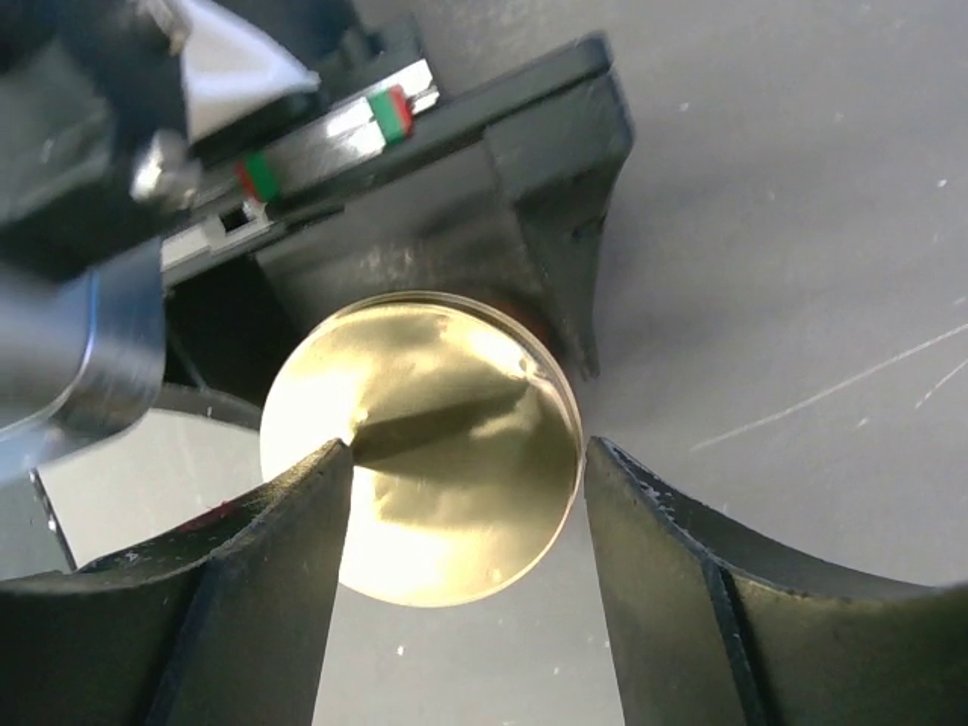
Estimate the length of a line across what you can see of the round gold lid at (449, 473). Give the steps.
True size ≈ 8.0 cm
Opposite edges: (333, 316), (524, 573)
Size in pixels = √((524 − 333)² + (573 − 316)²) = 320 px
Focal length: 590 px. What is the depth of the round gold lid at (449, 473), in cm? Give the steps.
Distance from the camera = focal length × true size ÷ size in pixels = 590 × 8.0 ÷ 320 = 14.8 cm
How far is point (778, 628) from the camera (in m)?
0.055
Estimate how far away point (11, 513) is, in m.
0.252
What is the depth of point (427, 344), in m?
0.142
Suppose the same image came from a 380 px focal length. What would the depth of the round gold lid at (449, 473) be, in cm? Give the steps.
Distance from the camera = focal length × true size ÷ size in pixels = 380 × 8.0 ÷ 320 = 9.5 cm
